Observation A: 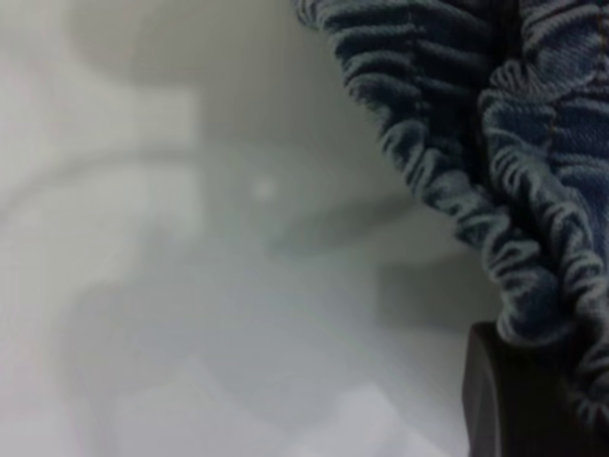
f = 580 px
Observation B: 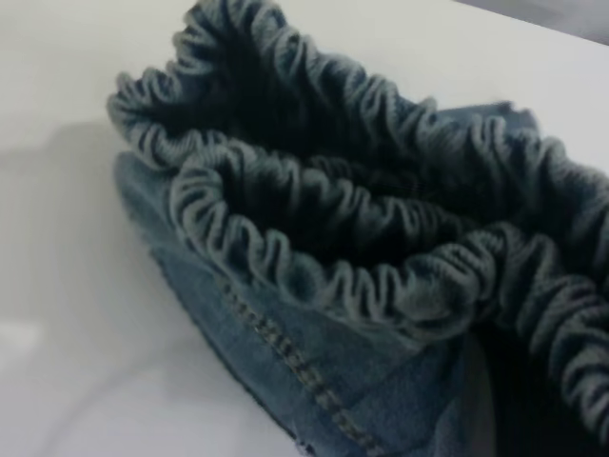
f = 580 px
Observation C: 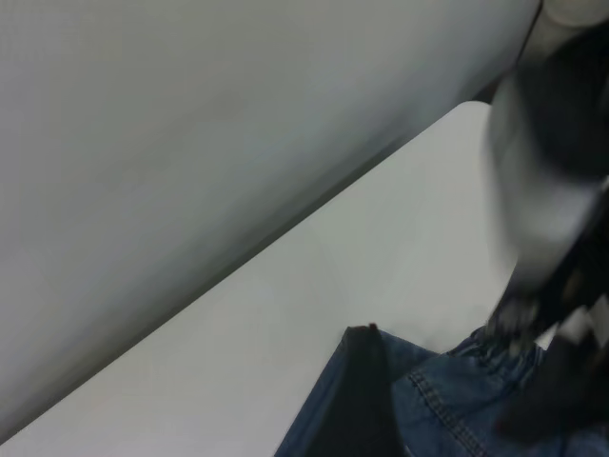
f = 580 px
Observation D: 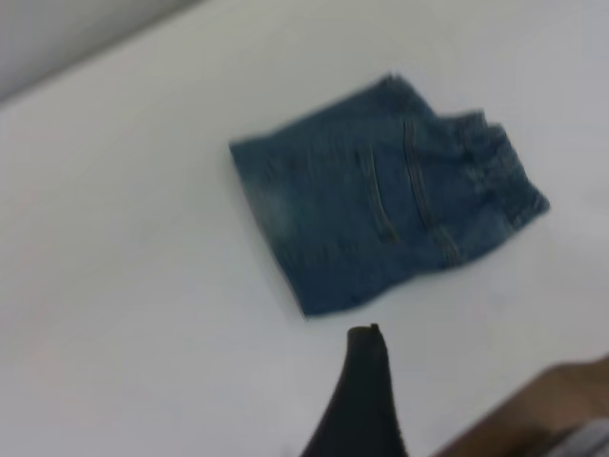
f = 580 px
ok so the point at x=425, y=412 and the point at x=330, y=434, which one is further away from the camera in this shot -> The point at x=425, y=412
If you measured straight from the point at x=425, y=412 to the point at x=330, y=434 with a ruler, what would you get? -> Approx. 481 mm
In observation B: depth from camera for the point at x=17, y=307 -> Approx. 293 mm
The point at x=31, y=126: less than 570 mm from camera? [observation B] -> Yes
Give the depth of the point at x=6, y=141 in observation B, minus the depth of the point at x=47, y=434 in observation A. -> 57 mm
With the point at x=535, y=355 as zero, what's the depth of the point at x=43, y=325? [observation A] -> Approx. 138 mm
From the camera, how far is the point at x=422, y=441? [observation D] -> Approx. 528 mm
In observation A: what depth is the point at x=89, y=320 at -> Approx. 253 mm
